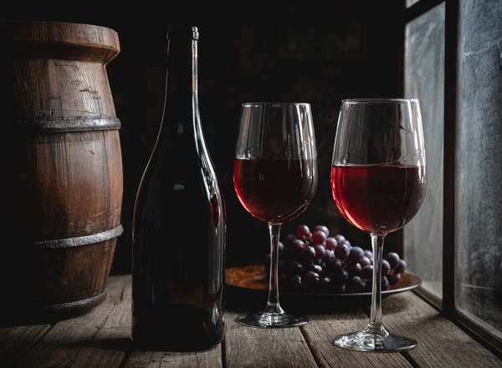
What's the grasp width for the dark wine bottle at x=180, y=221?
8.3 cm.
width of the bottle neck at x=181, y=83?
2.9 cm.
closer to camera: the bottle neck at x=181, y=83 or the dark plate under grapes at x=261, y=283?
The bottle neck.
